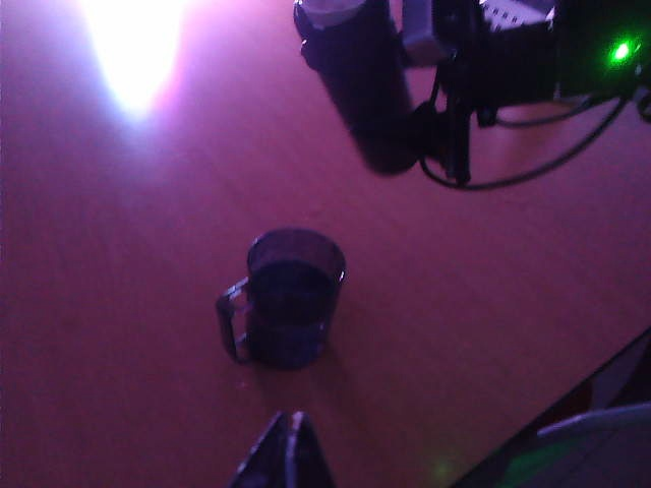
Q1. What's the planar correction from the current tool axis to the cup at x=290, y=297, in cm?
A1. left by 2.5 cm and down by 12.0 cm

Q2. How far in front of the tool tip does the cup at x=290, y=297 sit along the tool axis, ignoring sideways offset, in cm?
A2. 21.5 cm

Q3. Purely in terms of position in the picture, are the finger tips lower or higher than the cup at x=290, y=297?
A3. lower

